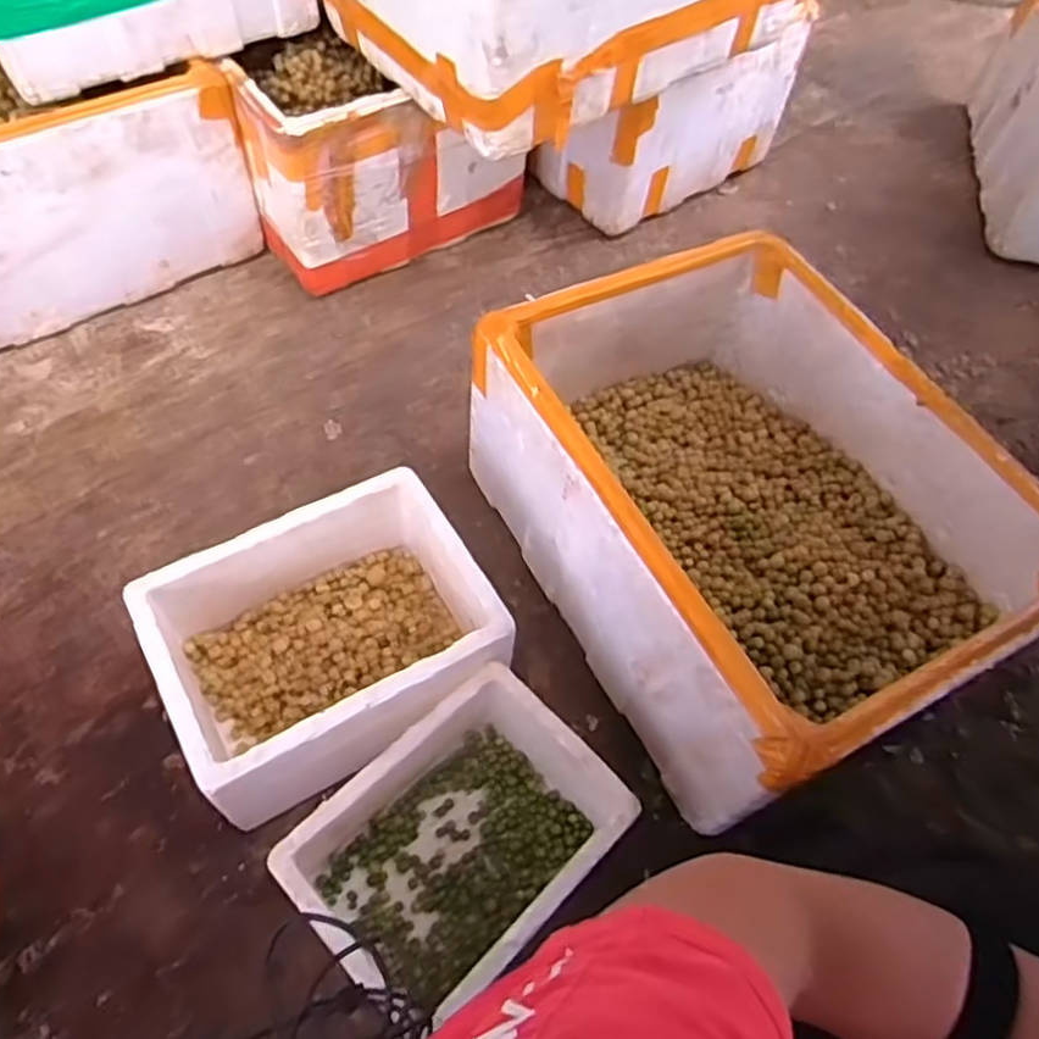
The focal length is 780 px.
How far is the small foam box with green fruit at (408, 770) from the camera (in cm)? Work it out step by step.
Opposite edges: (295, 908), (523, 683)
Physical size ~ 31.7 cm
Size in the image = sqrt((523 - 295)**2 + (908 - 683)**2) = 320 px
Distance from the camera = focal length * physical size / size in the image = 780 * 31.7 / 320 = 77.3 cm
